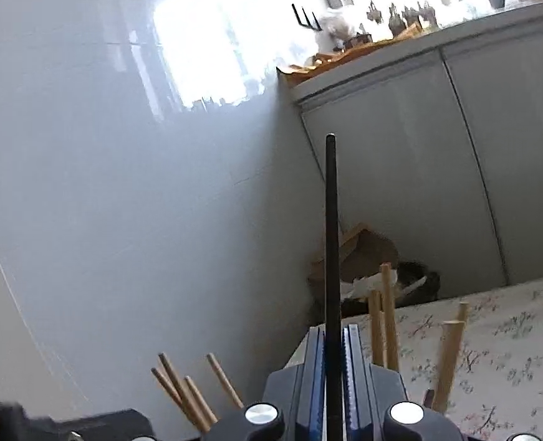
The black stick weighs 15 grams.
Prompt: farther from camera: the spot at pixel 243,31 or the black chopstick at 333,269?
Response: The spot at pixel 243,31.

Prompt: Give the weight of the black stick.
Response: 15 grams

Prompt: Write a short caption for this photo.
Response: A gripper holds a thin black stick upright near several wooden sticks and a flowered cloth.

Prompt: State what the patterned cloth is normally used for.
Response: Covering a table

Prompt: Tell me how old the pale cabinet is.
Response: I can't tell the cabinet's age from the photo.

